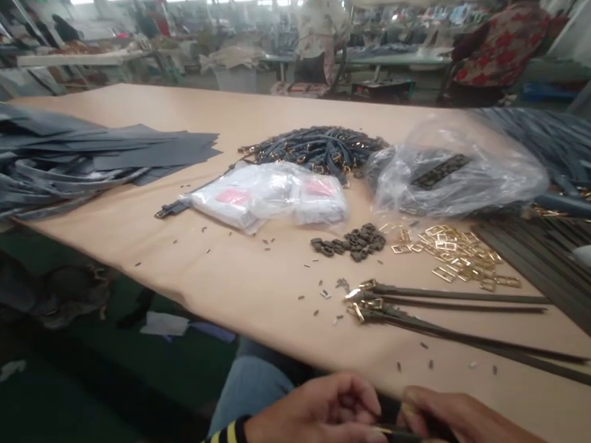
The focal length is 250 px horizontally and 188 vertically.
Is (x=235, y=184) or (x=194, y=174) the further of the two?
(x=194, y=174)

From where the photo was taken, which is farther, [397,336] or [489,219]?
[489,219]

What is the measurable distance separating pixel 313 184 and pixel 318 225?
0.11m

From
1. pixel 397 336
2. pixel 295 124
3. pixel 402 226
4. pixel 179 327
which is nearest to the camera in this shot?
pixel 397 336

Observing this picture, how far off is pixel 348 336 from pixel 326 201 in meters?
0.28

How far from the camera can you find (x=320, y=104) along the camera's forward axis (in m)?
1.59

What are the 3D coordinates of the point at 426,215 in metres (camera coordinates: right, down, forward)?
(0.233, -0.015, 0.462)

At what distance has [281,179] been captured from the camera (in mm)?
498

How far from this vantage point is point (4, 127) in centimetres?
54.5

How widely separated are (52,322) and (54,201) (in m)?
0.94

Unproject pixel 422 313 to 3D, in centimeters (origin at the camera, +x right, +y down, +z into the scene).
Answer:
(16.7, 16.1, 34.6)

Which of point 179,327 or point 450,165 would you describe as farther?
point 179,327

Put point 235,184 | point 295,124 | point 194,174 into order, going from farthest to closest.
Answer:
point 295,124 > point 194,174 > point 235,184

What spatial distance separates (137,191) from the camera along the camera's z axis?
0.60m

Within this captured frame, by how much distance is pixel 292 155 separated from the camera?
60.0cm

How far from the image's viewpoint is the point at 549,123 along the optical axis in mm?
803

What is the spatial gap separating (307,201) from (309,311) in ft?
0.82

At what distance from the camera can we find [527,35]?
175.6cm

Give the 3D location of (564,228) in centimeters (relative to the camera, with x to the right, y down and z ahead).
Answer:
(44.6, 1.4, 44.1)

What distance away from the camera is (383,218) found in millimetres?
471

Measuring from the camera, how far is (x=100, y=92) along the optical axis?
1.55m

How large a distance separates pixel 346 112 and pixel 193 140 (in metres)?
1.14

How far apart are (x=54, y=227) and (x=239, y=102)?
5.572 feet
